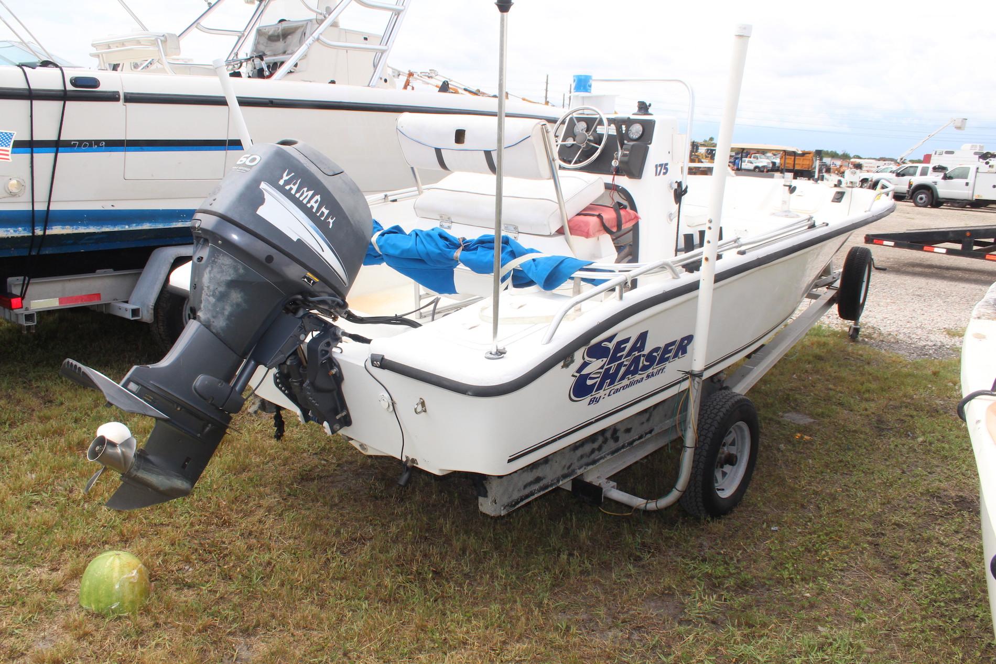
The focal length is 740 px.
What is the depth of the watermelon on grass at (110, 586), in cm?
249.8
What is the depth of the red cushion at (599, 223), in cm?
336.5
